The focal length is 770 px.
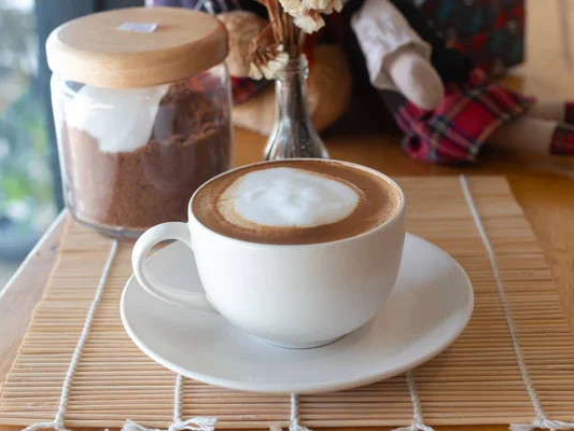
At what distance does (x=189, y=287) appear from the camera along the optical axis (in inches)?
22.7

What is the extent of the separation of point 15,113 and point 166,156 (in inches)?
32.1

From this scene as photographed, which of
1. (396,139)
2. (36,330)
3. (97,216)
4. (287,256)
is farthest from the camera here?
(396,139)

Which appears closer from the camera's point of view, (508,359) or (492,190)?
(508,359)

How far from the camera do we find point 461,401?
484 mm

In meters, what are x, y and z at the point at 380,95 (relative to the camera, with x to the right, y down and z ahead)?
(0.11, -0.15, 0.94)

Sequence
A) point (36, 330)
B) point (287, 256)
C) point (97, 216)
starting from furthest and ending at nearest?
point (97, 216), point (36, 330), point (287, 256)

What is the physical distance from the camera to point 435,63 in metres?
0.91

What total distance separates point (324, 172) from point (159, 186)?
19cm

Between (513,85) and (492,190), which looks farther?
(513,85)

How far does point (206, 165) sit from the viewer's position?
70 centimetres

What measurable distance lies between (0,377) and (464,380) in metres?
0.31

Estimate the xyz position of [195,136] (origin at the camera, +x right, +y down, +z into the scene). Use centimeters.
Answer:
(-8, -7, 69)

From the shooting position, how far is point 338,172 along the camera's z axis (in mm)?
552

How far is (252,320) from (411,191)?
37 cm

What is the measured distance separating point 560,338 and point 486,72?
2.05 feet

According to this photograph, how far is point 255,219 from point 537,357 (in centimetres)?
22

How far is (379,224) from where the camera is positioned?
0.48 m

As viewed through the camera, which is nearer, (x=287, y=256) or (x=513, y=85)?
(x=287, y=256)

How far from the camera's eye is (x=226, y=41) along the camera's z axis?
0.69 m

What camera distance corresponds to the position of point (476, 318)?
1.89 ft

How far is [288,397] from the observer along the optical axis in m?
0.49

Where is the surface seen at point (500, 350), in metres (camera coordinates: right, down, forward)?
(0.15, 0.09, 0.53)
